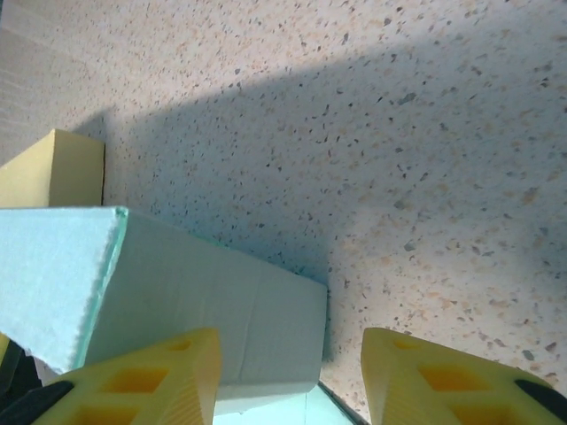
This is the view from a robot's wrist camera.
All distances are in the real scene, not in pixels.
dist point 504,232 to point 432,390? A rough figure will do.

Roughly 79 mm.

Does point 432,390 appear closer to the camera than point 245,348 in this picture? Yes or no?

Yes.

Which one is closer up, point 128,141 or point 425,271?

Closer: point 425,271

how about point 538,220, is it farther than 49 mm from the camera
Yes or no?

Yes.

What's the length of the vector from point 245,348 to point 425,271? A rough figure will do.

Approximately 73 mm.

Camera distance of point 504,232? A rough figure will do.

That's 117 mm.

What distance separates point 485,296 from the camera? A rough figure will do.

Roughly 119 mm from the viewpoint.

